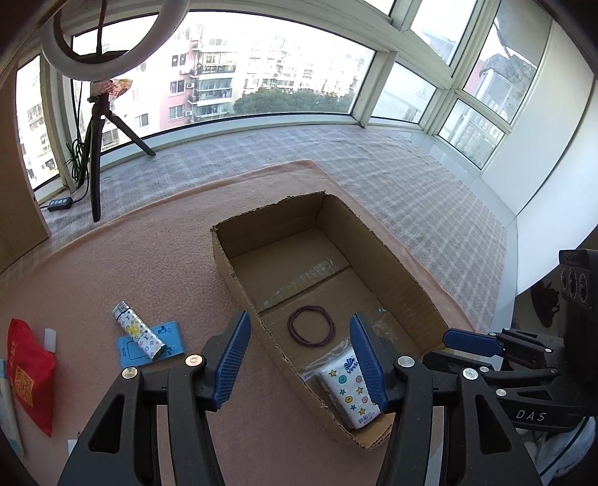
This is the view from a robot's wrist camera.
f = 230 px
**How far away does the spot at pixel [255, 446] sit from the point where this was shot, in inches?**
6.3 in

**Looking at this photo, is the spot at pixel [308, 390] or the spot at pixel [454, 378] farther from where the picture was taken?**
The spot at pixel [308, 390]

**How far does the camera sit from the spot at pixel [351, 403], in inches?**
7.0 in

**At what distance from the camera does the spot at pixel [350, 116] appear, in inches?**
29.0 in

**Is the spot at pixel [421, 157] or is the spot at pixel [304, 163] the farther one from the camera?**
The spot at pixel [421, 157]

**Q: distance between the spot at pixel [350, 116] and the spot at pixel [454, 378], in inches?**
35.0 in

